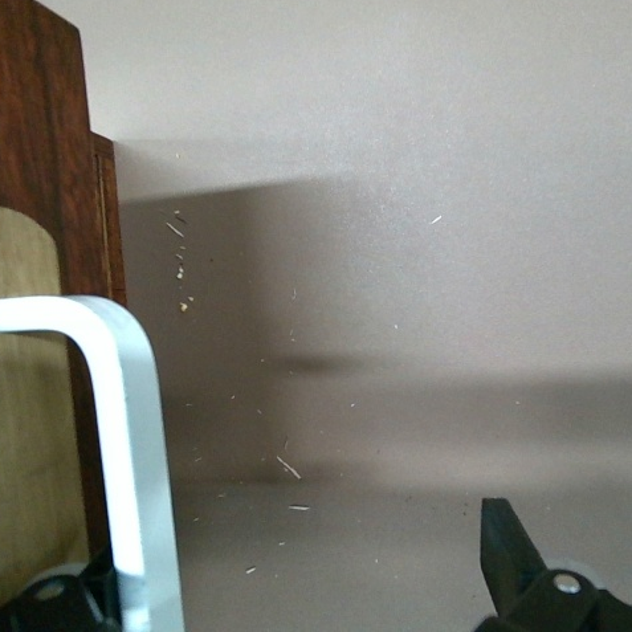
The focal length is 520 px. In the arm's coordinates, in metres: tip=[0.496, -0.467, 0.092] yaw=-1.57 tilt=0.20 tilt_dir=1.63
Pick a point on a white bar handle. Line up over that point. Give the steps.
White bar handle: pixel (123, 433)
Going straight down, the gripper lands at: (384, 420)
Error right in the picture ≈ -0.028 m
Error up in the picture ≈ 0.045 m, ignoring height (the point only appears below the landing spot because of the viewpoint)
Picture right, in the arm's axes = (cos(yaw), sin(yaw)) = (cos(-1.57), sin(-1.57)) = (0.001, -1.000)
Picture up, in the arm's axes = (-sin(yaw), cos(yaw)) = (1.000, 0.001)
Move = error right × picture right + error up × picture up = -0.028 × (0.001, -1.000) + 0.045 × (1.000, 0.001) = (0.045, 0.028) m
New position = tip + move = (0.496, -0.467) + (0.045, 0.028) = (0.541, -0.439) m
Distance to move = √(0.045² + 0.028²) = 0.053 m
Lined up before the move (within 0.02 m)? 0.053 ≥ 0.02, so no
